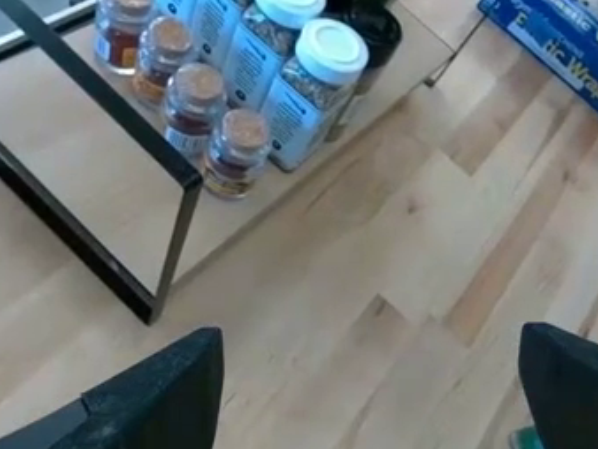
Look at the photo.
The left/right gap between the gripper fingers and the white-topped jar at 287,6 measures 3 centimeters left.
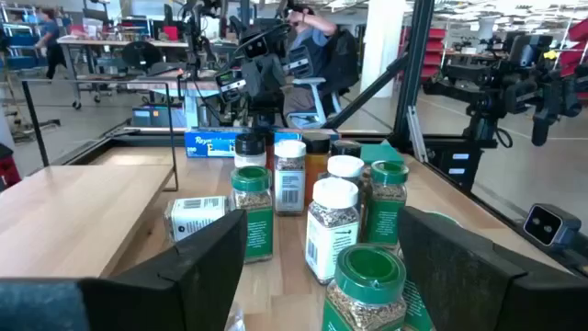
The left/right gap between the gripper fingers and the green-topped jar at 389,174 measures 10 centimeters right.
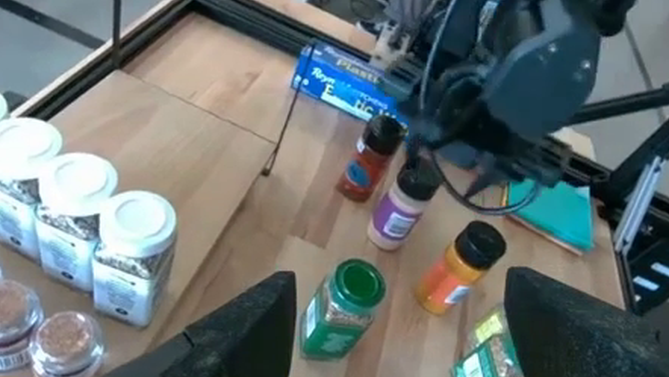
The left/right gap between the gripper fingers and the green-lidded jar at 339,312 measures 2 centimeters left.
